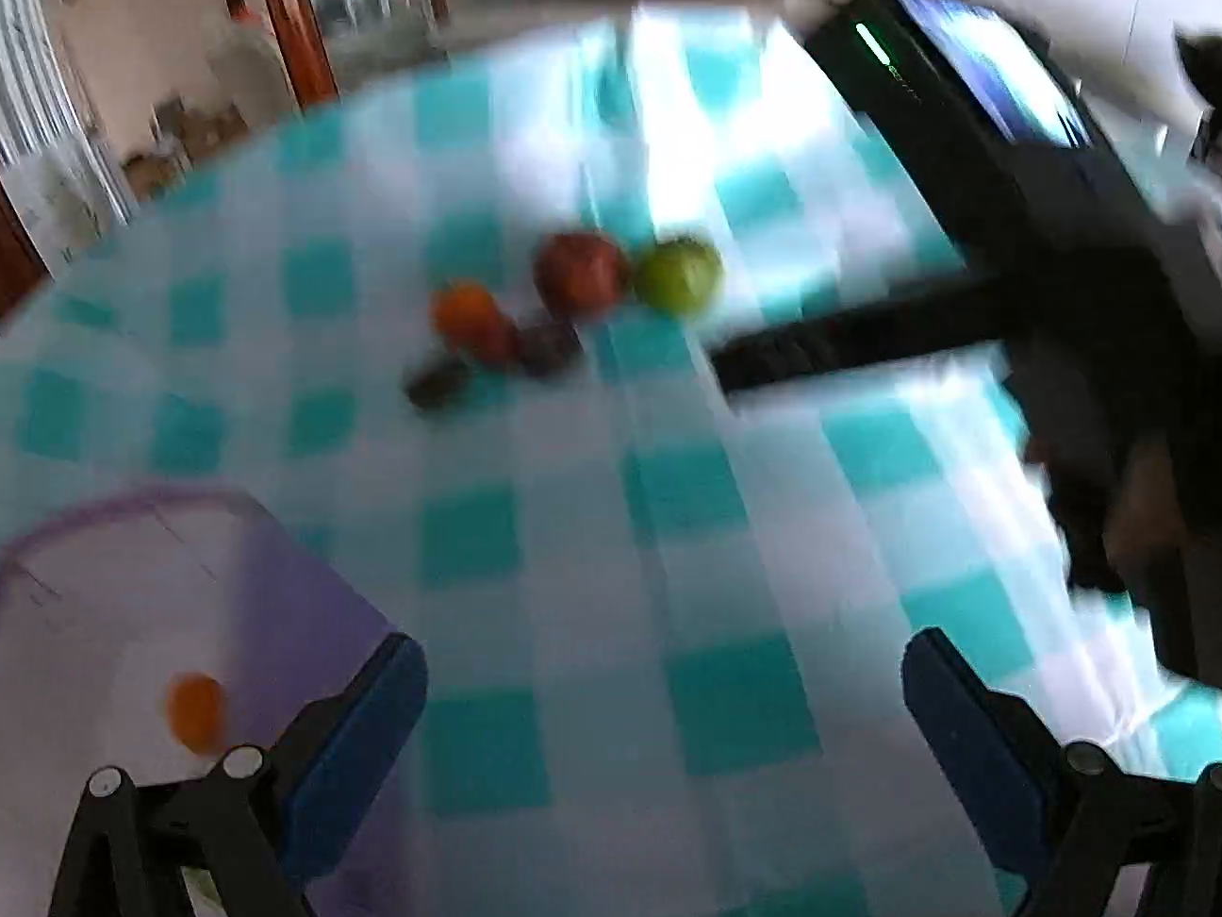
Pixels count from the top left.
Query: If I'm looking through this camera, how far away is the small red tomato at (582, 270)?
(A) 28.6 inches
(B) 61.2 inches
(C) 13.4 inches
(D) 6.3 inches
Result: C
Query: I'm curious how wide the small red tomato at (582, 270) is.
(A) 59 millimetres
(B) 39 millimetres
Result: A
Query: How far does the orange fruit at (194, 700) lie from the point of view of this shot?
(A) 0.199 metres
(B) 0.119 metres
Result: A
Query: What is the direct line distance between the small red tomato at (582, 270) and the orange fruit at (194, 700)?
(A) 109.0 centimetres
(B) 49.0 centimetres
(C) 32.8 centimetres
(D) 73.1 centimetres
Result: C
